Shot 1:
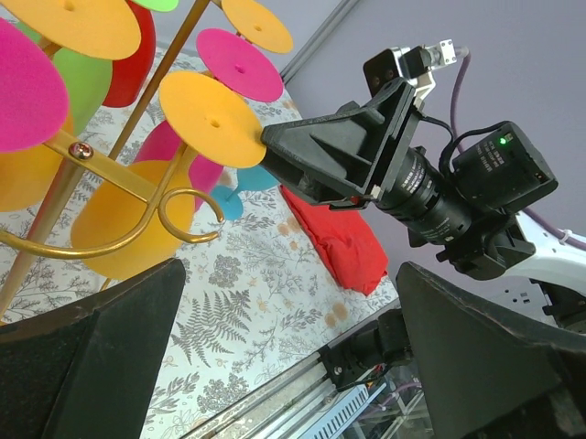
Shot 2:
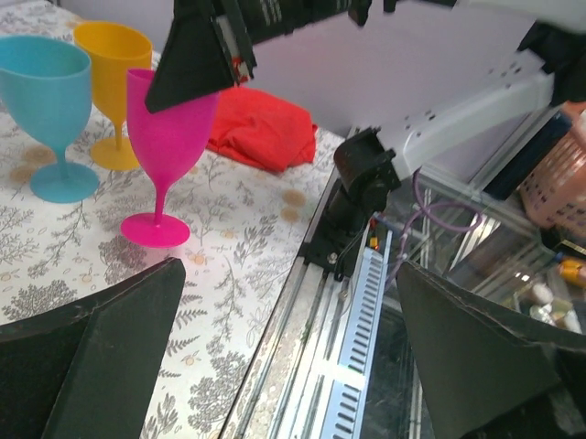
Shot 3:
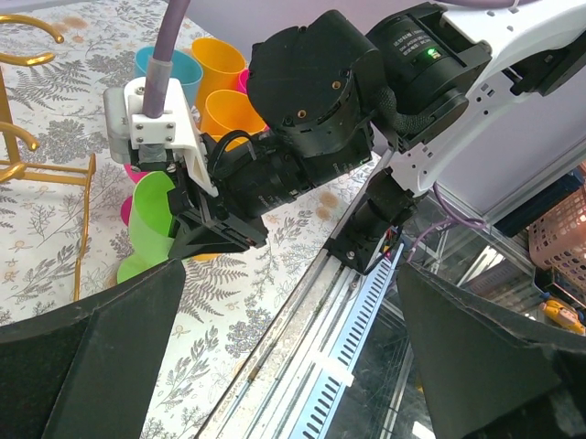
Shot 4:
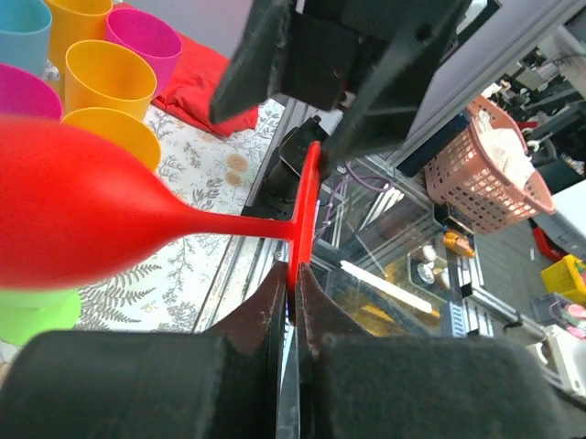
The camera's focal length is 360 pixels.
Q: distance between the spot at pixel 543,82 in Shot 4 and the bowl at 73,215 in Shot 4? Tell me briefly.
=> 1.060 meters or so.
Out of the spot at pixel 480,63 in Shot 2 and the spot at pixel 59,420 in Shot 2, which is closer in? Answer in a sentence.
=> That's the spot at pixel 59,420 in Shot 2.
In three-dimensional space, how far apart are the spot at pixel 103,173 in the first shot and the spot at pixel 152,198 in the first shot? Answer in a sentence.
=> The distance is about 0.024 meters.
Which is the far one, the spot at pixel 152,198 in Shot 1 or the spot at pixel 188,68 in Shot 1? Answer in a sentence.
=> That's the spot at pixel 188,68 in Shot 1.
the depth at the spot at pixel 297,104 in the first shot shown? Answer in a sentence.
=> The spot at pixel 297,104 in the first shot shown sits about 1.098 meters away.
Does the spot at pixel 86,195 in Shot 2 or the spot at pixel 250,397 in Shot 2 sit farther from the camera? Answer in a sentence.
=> The more distant is the spot at pixel 86,195 in Shot 2.
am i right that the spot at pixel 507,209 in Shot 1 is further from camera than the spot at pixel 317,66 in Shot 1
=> no
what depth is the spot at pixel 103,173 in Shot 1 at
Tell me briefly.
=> About 0.163 meters from the camera.
